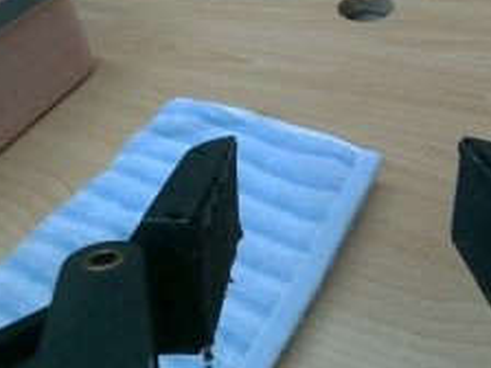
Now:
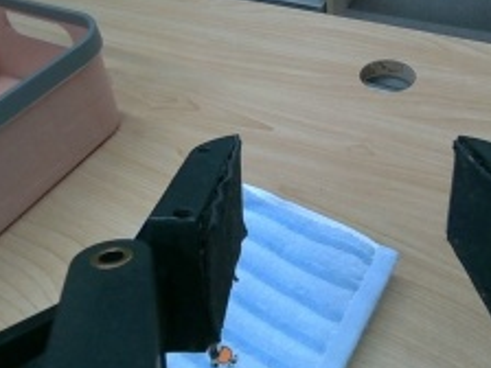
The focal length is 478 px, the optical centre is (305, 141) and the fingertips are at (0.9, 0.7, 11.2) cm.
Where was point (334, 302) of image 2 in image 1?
[317, 205]
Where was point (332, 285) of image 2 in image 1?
[314, 190]
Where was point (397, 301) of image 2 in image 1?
[381, 203]
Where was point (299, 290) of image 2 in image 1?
[281, 198]
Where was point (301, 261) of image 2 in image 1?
[282, 172]
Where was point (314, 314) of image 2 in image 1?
[297, 219]
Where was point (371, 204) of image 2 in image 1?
[353, 121]
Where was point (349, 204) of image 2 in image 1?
[331, 122]
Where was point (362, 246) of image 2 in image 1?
[344, 150]
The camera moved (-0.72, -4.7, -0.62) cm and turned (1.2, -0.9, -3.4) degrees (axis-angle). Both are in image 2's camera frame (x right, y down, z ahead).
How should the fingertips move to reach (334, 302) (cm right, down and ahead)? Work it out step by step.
Match in image 1: (317, 205)
Lens distortion: small
Without the rotation = (317, 205) rotated by (-1.2, 0.9, 3.4) degrees = (320, 216)
Parallax in y = 216 − 302 = -86 px
Pixels from centre = 216 − 141 = 75 px
Depth = (focal length × move down − pixels from centre × move ahead) / parallax = (478 × (-4.7) − 75 × (-0.62)) / (-86) = (-2246.6 − (-46.5)) / (-86) = -2200.1 / (-86) = 25.6 cm
Right of the camera = (x − centre x) × depth / focal length = (334 − 305) × 25.6 / 478 = 1.6 cm
Down from the camera = (y − centre y) × depth / focal length = (302 − 141) × 25.6 / 478 = 8.6 cm
Offset = (right, down, depth) − fingertips = (1.6, 8.6, 25.6) − (0.9, 0.7, 11.2) = (0.7, 7.9, 14.4) cm
Between the fingers? no
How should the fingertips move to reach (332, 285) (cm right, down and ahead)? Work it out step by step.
Match in image 1: (314, 190)
Lens distortion: small
Without the rotation = (314, 190) rotated by (-1.2, 0.9, 3.4) degrees = (318, 201)
Parallax in y = 201 − 285 = -84 px
Pixels from centre = 201 − 141 = 60 px
Depth = (focal length × move down − pixels from centre × move ahead) / parallax = (478 × (-4.7) − 60 × (-0.62)) / (-84) = (-2246.6 − (-37.2)) / (-84) = -2209.4 / (-84) = 26.3 cm
Right of the camera = (x − centre x) × depth / focal length = (332 − 305) × 26.3 / 478 = 1.5 cm
Down from the camera = (y − centre y) × depth / focal length = (285 − 141) × 26.3 / 478 = 7.9 cm
Offset = (right, down, depth) − fingertips = (1.5, 7.9, 26.3) − (0.9, 0.7, 11.2) = (0.6, 7.2, 15.1) cm
Between the fingers? no
